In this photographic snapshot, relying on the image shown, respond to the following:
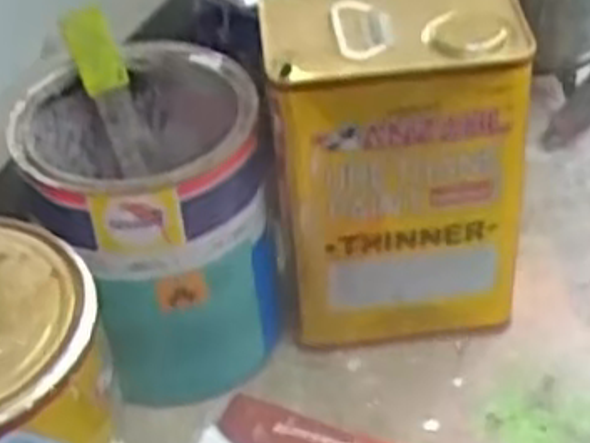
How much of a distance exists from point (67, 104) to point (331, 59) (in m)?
0.193

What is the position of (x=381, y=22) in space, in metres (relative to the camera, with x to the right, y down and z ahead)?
(0.055, -0.126, 0.716)

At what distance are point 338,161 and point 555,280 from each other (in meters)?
0.279

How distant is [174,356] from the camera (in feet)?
2.758

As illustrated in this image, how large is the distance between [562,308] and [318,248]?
224 mm

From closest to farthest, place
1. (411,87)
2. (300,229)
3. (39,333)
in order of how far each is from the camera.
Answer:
(39,333) → (411,87) → (300,229)

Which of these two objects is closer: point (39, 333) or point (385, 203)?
point (39, 333)

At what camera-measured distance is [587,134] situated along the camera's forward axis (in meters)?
0.977

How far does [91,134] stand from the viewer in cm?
78.7

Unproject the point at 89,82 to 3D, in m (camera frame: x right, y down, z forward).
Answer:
(-0.138, -0.094, 0.769)

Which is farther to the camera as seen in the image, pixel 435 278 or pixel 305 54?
pixel 435 278

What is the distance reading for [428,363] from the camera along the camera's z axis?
822 millimetres

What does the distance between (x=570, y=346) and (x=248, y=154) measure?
0.992ft

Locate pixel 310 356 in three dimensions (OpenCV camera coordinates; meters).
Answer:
(0.011, 0.099, 0.823)

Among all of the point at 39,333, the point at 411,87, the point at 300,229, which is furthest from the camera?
the point at 300,229

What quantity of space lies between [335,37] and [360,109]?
4.9cm

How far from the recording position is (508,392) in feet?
2.619

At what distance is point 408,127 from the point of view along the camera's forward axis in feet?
2.261

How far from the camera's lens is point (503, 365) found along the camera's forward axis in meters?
0.819

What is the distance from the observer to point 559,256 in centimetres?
93.1

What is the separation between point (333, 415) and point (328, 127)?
21.7cm

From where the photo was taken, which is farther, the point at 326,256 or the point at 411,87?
the point at 326,256

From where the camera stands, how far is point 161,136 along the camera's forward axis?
79.7 centimetres
